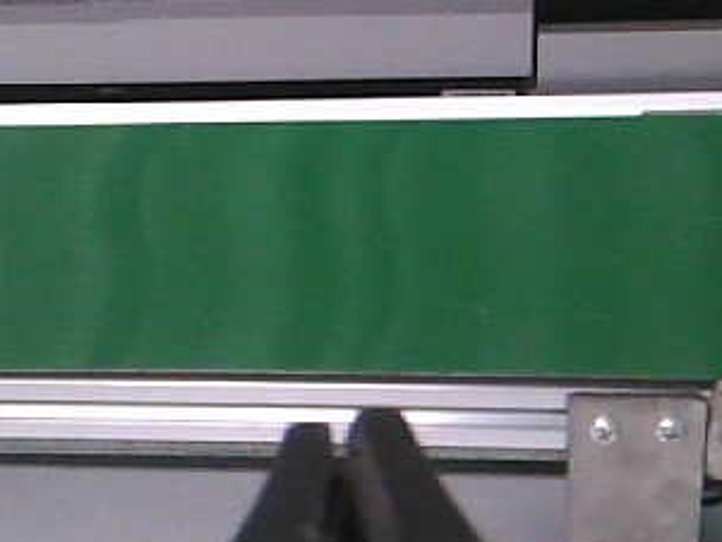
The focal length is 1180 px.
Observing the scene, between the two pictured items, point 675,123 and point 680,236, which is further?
point 675,123

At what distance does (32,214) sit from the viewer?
38.2 centimetres

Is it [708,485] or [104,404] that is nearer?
[104,404]

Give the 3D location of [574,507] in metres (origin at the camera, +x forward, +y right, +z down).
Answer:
(0.315, 0.055, 0.061)

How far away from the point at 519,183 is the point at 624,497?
0.368 feet

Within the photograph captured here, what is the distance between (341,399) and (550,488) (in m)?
0.095

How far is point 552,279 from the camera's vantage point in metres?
0.335

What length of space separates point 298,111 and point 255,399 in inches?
12.58

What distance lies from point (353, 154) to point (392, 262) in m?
0.069

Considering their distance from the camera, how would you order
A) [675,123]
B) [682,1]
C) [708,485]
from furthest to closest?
[682,1], [675,123], [708,485]

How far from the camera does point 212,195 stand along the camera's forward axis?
0.386m

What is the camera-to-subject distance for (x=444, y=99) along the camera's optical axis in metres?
0.609

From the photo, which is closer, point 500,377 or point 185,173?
point 500,377

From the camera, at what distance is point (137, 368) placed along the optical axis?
12.24 inches

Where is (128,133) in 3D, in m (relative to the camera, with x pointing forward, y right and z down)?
(0.428, -0.085, -0.050)

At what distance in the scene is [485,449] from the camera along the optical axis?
313 mm

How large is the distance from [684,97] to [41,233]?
1.154 feet

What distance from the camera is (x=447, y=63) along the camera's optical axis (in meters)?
0.605

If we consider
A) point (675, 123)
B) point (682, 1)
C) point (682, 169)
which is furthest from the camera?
point (682, 1)

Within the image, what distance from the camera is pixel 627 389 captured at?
29.8 cm

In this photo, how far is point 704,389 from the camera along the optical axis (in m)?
0.294

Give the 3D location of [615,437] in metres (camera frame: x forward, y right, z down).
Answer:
(0.300, 0.063, 0.041)

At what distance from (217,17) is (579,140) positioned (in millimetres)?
259
